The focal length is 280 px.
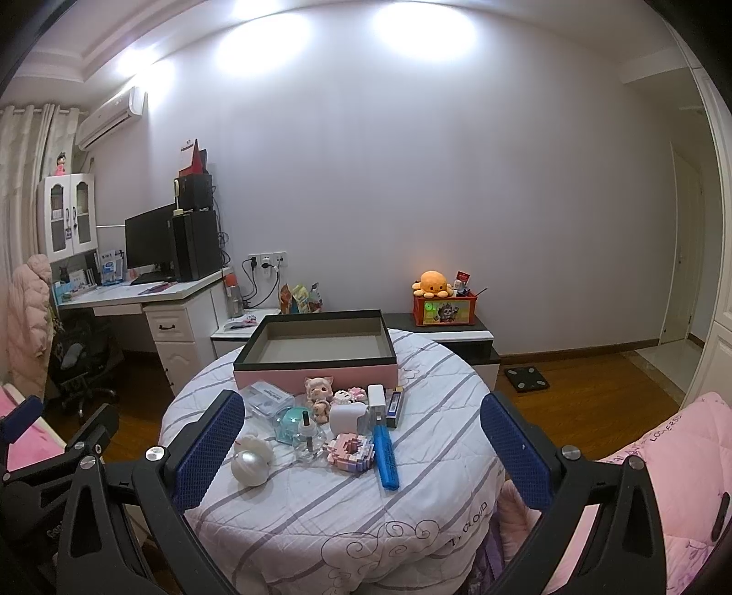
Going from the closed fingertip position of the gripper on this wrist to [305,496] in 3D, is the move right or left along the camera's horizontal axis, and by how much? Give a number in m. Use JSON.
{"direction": "left", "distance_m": 0.063}

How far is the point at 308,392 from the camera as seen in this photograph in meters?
0.430

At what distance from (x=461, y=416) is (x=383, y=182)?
4.480 ft

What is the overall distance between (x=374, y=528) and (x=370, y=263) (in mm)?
1454

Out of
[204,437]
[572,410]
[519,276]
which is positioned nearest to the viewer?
[204,437]

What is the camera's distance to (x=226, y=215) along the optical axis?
1514mm

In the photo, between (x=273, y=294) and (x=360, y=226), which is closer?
(x=360, y=226)

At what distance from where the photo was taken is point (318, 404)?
0.392 meters

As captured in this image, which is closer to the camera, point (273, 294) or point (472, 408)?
point (472, 408)

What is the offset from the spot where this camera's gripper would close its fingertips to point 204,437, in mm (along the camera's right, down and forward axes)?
(-52, 3, -54)

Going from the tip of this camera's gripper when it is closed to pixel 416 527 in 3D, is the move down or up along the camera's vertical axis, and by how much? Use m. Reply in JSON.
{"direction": "down", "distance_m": 0.185}

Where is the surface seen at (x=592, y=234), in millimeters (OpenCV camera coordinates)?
(1623, -558, 1423)

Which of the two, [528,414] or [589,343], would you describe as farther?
[589,343]

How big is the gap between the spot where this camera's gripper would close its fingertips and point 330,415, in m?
0.256

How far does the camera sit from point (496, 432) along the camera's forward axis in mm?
90

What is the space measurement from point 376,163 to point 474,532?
5.208 ft

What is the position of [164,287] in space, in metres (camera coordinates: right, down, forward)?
(-1.056, -0.145, 1.247)

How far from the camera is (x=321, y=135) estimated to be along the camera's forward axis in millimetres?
1347

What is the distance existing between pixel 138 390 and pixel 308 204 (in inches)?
69.22

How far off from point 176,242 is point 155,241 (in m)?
0.386

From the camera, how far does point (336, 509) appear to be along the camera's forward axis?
25.0 cm

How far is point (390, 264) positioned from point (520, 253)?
0.828m

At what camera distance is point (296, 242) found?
1565 mm

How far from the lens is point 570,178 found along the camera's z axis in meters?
1.319

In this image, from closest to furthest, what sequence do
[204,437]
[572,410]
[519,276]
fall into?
[204,437] → [572,410] → [519,276]

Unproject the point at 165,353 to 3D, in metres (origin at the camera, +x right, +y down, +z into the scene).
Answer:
(-1.039, 0.210, 1.237)

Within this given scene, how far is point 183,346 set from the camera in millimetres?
1222
